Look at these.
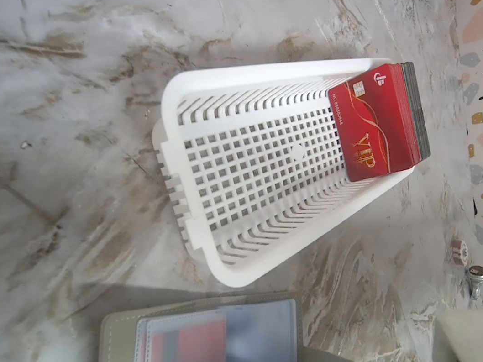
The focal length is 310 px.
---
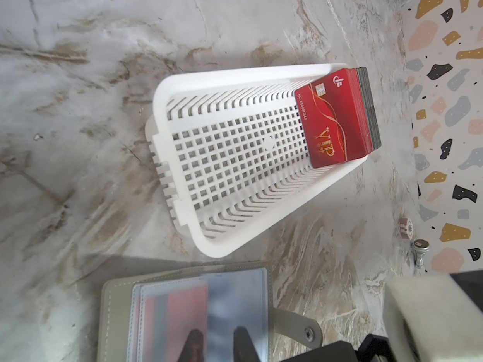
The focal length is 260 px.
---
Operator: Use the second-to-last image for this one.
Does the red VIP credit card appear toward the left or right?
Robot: Right
